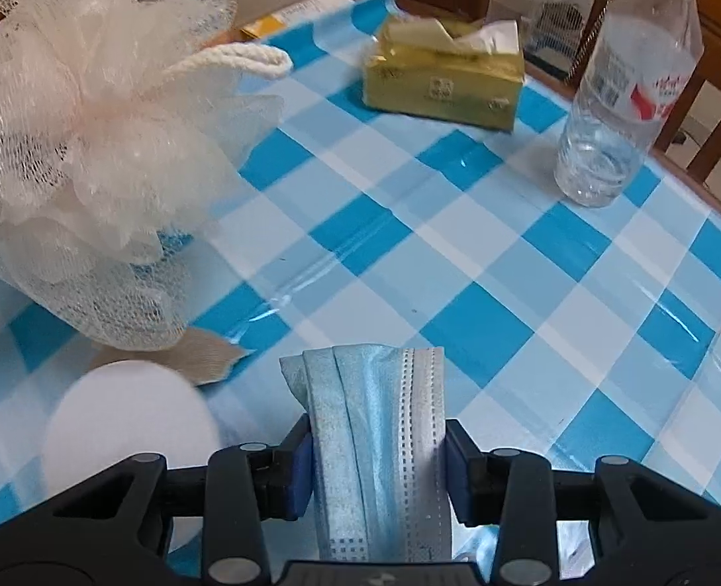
Which is the more faraway one, the surface at (527, 351) or the surface at (402, 182)?
=> the surface at (402, 182)
Which is the more faraway one, the surface at (410, 537) or the surface at (193, 324)?
=> the surface at (193, 324)
Which is the more faraway one, the surface at (215, 340) or the surface at (547, 122)?
=> the surface at (547, 122)
